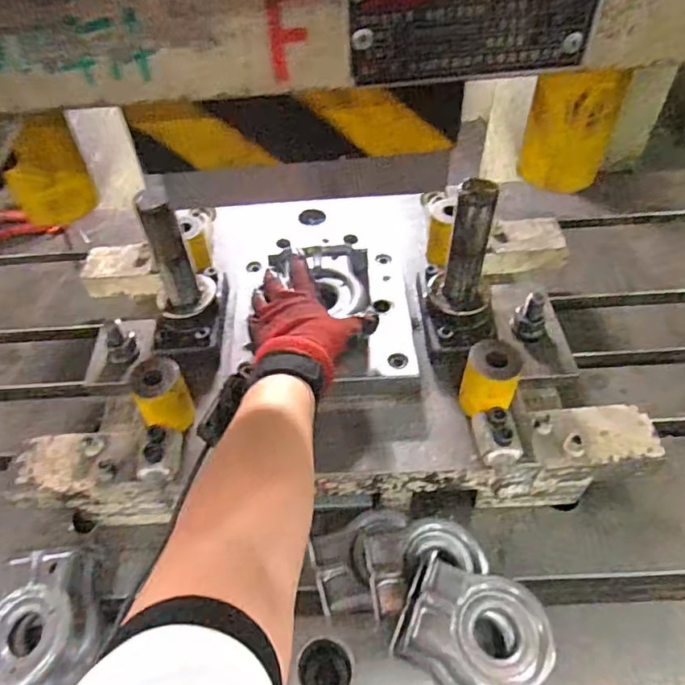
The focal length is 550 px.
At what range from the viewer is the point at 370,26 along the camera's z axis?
8.87 inches

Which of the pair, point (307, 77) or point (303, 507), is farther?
point (303, 507)

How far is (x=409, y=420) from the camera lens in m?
0.570

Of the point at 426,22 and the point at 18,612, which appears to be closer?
the point at 426,22

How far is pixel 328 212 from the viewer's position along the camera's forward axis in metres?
0.955

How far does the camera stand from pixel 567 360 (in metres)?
0.653

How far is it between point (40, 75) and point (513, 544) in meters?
0.576

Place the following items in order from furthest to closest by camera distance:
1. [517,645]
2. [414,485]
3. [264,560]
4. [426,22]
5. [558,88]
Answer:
[414,485] > [517,645] > [558,88] > [264,560] > [426,22]

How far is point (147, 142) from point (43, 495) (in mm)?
379

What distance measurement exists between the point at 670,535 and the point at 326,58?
1.990 feet

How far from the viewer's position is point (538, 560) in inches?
23.01

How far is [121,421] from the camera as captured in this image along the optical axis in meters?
0.657

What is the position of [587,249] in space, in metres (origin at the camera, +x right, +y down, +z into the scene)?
(0.392, -0.150, 0.904)

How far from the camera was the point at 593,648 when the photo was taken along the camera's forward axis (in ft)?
1.701

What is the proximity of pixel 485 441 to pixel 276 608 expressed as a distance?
0.981 feet

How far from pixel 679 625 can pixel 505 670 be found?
0.621 feet

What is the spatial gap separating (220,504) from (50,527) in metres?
0.407

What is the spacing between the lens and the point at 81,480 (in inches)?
21.21

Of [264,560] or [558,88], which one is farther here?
[558,88]

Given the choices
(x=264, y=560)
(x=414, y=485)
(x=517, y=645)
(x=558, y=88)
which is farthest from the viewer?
(x=414, y=485)

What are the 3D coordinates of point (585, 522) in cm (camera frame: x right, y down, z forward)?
(26.1, 19.5, 60.4)

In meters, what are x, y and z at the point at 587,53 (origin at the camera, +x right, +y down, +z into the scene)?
(0.104, -0.123, 0.240)

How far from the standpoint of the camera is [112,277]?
29.82 inches
